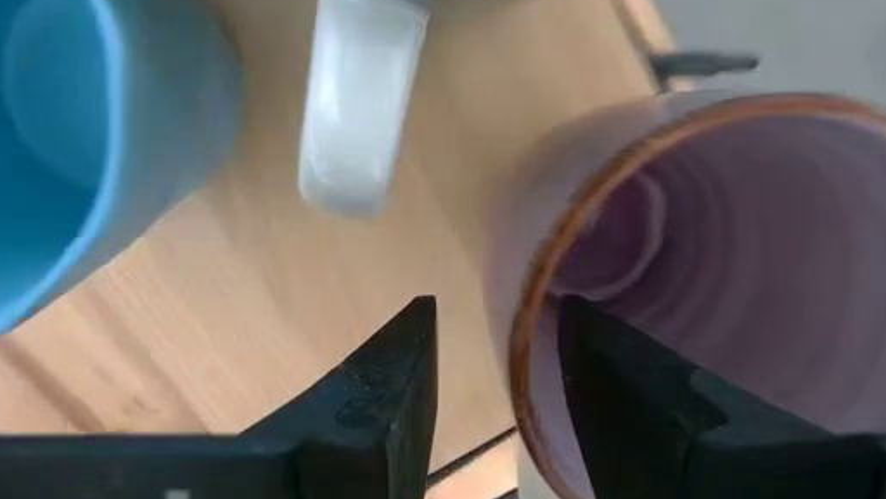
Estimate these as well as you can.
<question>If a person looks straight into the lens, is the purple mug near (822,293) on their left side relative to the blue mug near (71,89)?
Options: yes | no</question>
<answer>yes</answer>
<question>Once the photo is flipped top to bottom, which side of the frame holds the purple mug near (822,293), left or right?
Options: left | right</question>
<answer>right</answer>
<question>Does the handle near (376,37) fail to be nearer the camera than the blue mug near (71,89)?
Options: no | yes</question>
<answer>no</answer>
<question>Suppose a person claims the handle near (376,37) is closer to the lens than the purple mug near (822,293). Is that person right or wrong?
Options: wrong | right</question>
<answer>right</answer>
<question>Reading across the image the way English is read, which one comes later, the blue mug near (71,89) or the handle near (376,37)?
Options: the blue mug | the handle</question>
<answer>the handle</answer>
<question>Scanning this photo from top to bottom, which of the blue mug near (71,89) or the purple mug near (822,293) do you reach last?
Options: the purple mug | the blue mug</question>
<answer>the purple mug</answer>
